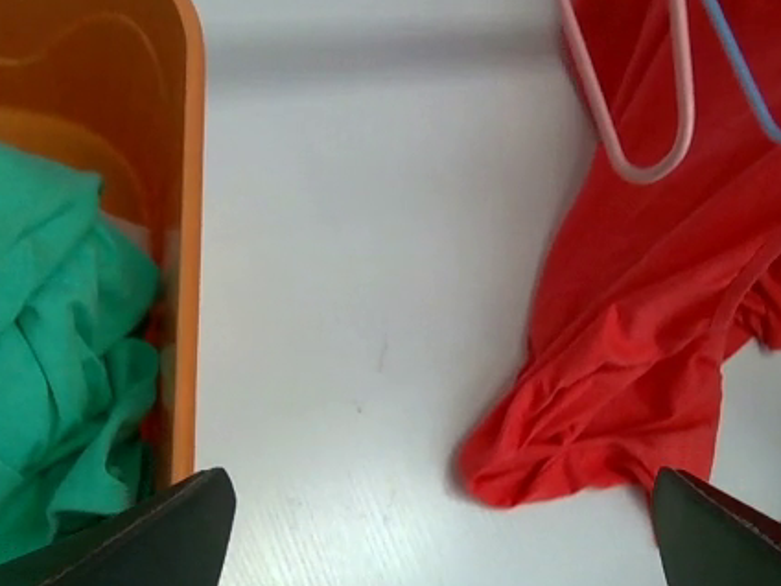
Prompt: To protect a centred gripper from the red garment @ (687, 266), on which side should a bumper pad go, left or right?
a: right b: left
Response: a: right

Prompt: If someone looks at a mirrored copy of this photo, which side, left or right, should they search for the bin @ (61, 50)?
a: right b: left
Response: a: right

